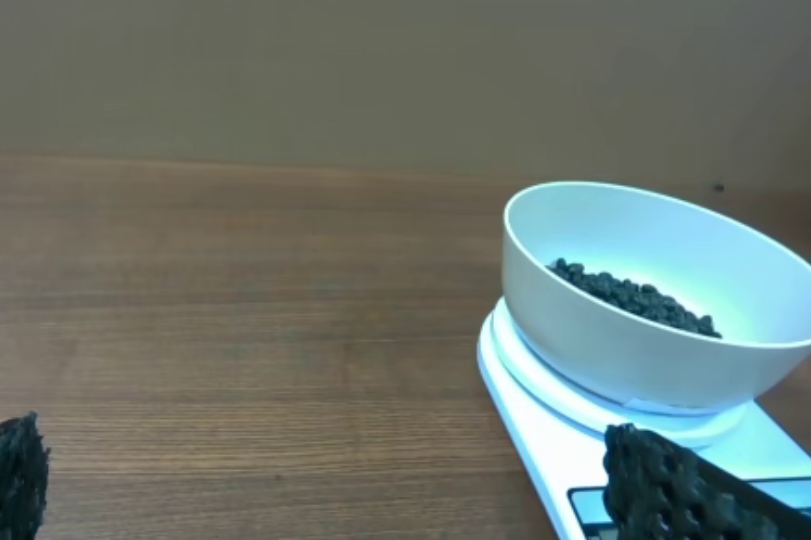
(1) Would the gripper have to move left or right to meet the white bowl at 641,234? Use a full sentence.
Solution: To reach the white bowl at 641,234, the hand has to go right.
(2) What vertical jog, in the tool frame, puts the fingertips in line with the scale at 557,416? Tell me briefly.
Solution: Move 147 millimeters down.
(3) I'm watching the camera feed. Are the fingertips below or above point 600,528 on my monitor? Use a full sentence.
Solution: In the picture, the fingertips are above point 600,528.
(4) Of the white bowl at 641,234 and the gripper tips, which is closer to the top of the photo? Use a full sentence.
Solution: The white bowl at 641,234 is closer to the top edge than the gripper tips.
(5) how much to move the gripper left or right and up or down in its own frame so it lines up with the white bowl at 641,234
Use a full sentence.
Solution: The gripper should go 197 millimeters to the right and 96 millimeters down.
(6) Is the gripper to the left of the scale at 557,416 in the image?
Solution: Yes.
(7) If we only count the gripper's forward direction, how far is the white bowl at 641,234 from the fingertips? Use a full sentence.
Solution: The forward distance from the fingertips along the tool axis to the white bowl at 641,234 is 285 millimeters.
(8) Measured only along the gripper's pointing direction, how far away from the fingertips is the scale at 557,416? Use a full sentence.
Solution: The scale at 557,416 lies ahead of the gripper tips, along the gripper axis, by 171 millimeters.
